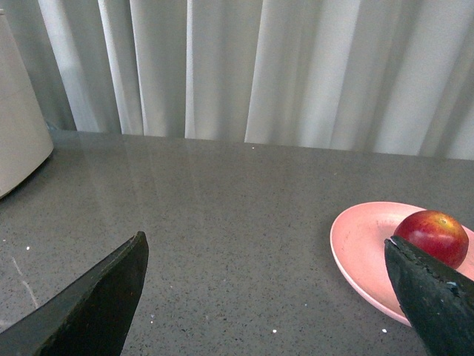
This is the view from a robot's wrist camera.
Input: how far is the plate at [361, 228] in front of gripper along the direction its pointing
Output: Around 286 millimeters
Input: Would the gripper still be short of the apple at [432, 230] after advancing 400 millimeters in the direction it points? Reply YES or NO.
Output: NO
Input: Horizontal alignment with the plate at [361, 228] requires moving which way, left or right?
Output: Right
Input: How much lateral travel brings the tool tip in line with the apple at [432, 230]?
Output: 237 millimeters right
